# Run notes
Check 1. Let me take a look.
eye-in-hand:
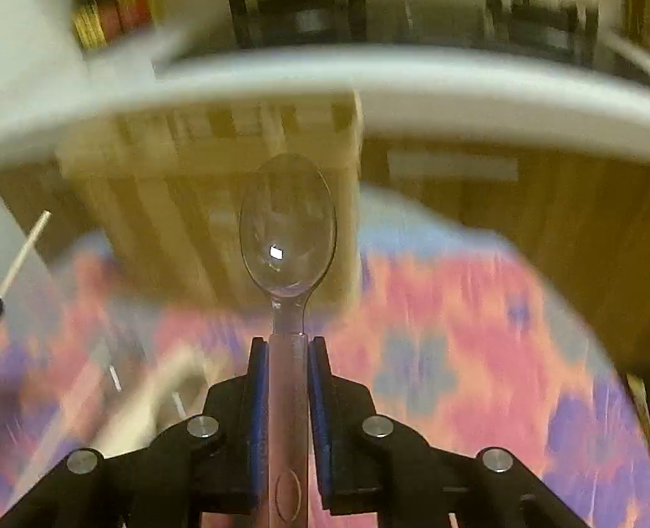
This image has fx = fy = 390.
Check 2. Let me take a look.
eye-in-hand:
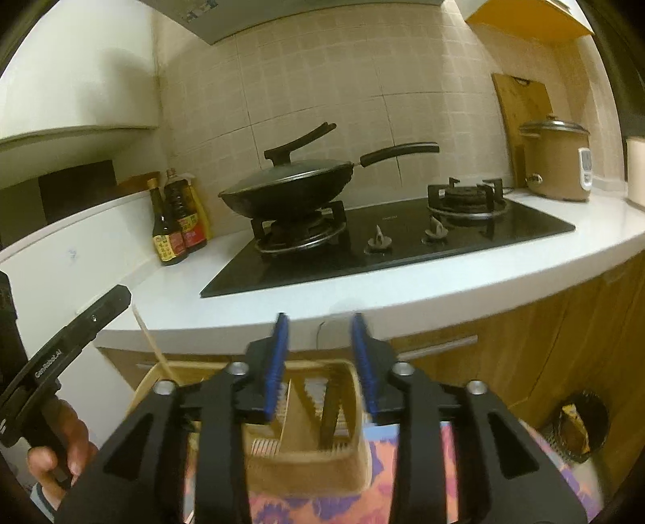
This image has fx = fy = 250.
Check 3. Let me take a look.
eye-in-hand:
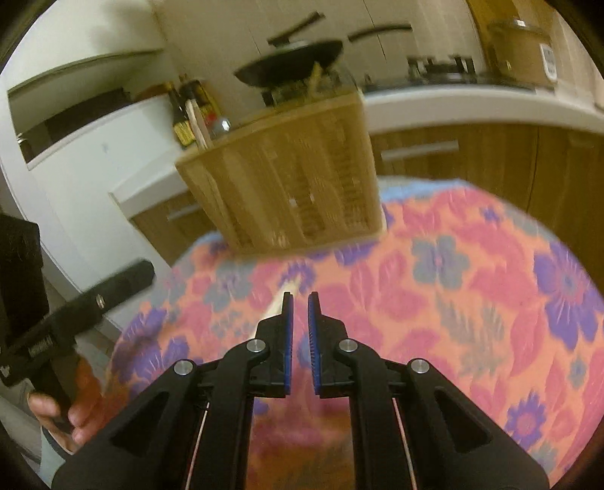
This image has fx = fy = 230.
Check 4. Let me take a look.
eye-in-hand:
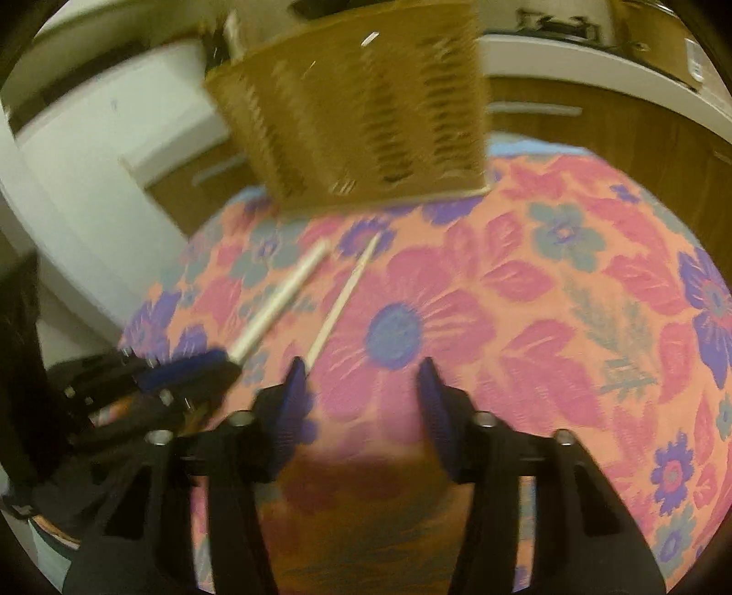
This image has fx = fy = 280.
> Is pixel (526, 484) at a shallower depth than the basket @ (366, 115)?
Yep
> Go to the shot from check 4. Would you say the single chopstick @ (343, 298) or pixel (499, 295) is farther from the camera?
Looking at the single chopstick @ (343, 298) and pixel (499, 295), the one further back is the single chopstick @ (343, 298).
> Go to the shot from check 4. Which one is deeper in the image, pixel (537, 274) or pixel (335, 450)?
Between pixel (335, 450) and pixel (537, 274), the object deeper in the scene is pixel (537, 274).
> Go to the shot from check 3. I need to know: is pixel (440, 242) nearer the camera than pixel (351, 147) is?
Nope
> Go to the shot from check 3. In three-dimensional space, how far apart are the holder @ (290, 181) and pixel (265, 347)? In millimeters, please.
The distance from the holder @ (290, 181) to pixel (265, 347) is 150 mm.
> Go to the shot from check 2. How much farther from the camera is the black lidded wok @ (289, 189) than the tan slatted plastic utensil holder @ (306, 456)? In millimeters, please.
The distance from the camera to the black lidded wok @ (289, 189) minus the distance to the tan slatted plastic utensil holder @ (306, 456) comes out to 329 mm.
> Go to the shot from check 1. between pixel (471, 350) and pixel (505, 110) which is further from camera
Comparing how far pixel (471, 350) and pixel (505, 110) are from the camera, the farther is pixel (505, 110).
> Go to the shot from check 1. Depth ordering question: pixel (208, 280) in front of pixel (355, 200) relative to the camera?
Nope
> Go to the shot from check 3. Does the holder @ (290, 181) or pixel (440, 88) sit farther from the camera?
Between the holder @ (290, 181) and pixel (440, 88), the one lying at greater depth is pixel (440, 88).
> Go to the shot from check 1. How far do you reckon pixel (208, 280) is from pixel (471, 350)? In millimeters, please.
The estimated distance from pixel (471, 350) to pixel (208, 280) is 195 mm.
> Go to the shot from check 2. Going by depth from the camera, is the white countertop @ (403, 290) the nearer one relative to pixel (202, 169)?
Yep
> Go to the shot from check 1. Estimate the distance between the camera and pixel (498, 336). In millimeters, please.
Looking through the camera, pixel (498, 336) is about 268 mm away.
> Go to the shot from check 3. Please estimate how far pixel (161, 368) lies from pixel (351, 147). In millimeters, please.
The real-world distance between pixel (161, 368) and pixel (351, 147) is approximately 288 mm.
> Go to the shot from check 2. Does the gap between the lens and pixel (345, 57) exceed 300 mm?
Yep
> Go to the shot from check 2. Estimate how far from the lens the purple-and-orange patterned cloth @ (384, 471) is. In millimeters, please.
The purple-and-orange patterned cloth @ (384, 471) appears at a camera distance of 179 mm.
